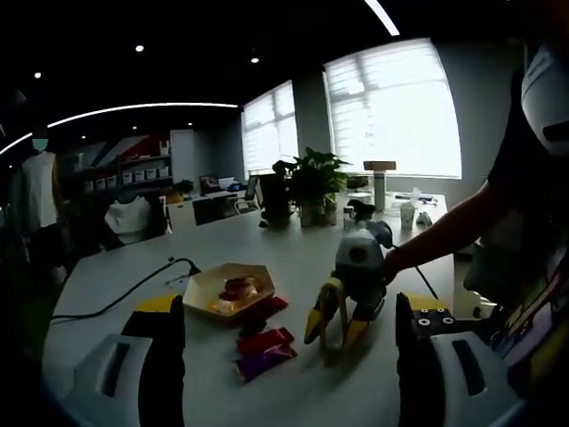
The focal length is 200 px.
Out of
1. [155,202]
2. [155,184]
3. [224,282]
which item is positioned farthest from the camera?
[155,184]

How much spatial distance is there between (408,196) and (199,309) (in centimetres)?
156.7

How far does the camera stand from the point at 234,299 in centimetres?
36.3

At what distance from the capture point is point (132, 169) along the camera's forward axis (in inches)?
138.99

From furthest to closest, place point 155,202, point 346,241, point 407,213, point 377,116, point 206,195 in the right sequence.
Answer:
point 206,195 > point 377,116 > point 155,202 > point 407,213 > point 346,241

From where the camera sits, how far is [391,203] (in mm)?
1180

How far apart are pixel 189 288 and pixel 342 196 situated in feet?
4.729

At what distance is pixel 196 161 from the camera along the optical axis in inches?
181.31

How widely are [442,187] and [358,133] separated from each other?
1.249m

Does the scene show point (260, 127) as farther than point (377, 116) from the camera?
Yes

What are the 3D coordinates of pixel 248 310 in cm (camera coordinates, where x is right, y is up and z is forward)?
(-6.6, -17.6, 31.9)

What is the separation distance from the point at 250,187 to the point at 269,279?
2.279 metres

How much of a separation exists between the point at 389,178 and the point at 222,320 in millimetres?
2327

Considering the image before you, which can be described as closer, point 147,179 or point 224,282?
point 224,282

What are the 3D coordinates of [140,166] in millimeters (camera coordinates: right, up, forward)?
(-3492, 1121, 3657)

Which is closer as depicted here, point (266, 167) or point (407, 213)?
point (407, 213)

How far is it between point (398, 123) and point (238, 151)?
131.90 inches

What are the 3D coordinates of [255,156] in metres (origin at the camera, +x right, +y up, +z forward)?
(-0.602, 1.173, 3.843)

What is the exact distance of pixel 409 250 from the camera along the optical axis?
0.288 metres

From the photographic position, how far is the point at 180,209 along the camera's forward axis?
8.176 ft

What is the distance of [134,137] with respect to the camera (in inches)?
139.18

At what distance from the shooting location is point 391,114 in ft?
6.028

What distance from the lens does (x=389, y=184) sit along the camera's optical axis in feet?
6.872
